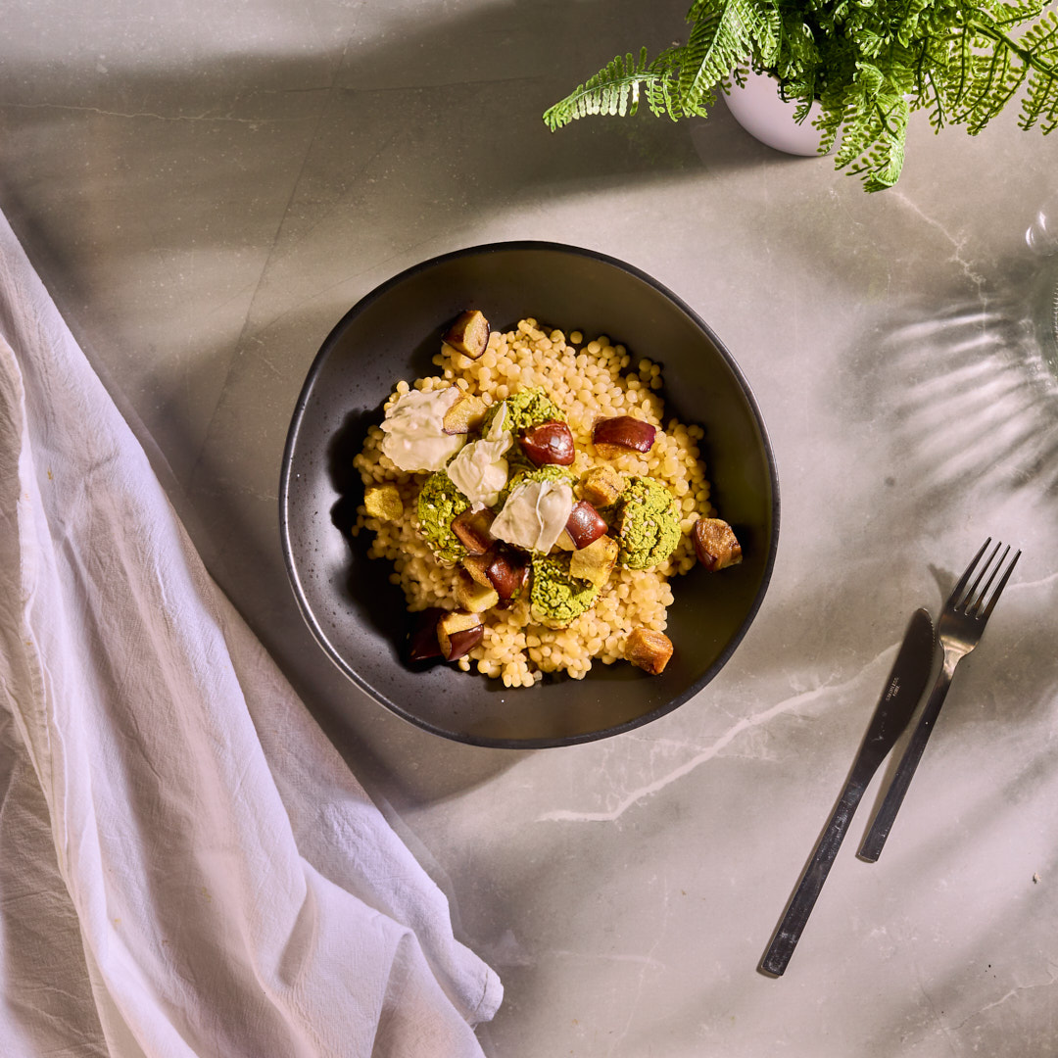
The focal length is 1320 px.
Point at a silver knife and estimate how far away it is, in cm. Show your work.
Position in the image: (860, 778)
Edges: (771, 975), (930, 619)
Apparent span = sqrt((930 - 771)^2 + (975 - 619)^2) = 390 px
Physical span: about 21.7 cm
Depth = focal length * physical span / apparent span = 1320 * 21.7 / 390 = 73.4 cm
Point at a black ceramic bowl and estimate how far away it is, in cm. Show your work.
Position in the image: (407, 353)
Edges: (507, 242), (529, 745)
Apparent span = sqrt((529 - 507)^2 + (745 - 242)^2) = 503 px
Physical span: about 26.1 cm
Depth = focal length * physical span / apparent span = 1320 * 26.1 / 503 = 68.5 cm
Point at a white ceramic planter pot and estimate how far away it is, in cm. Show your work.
Position in the image: (772, 116)
Edges: (732, 84), (818, 151)
Apparent span = sqrt((818 - 732)^2 + (151 - 84)^2) = 109 px
Physical span: about 5.8 cm
Depth = focal length * physical span / apparent span = 1320 * 5.8 / 109 = 70.2 cm
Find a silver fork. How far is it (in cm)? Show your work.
Position in the image: (954, 648)
Edges: (869, 860), (999, 543)
Apparent span = sqrt((999 - 869)^2 + (860 - 543)^2) = 343 px
Physical span: about 19.1 cm
Depth = focal length * physical span / apparent span = 1320 * 19.1 / 343 = 73.5 cm
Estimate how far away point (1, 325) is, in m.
0.690
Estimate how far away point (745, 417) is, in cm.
66.6
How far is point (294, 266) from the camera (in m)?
0.725
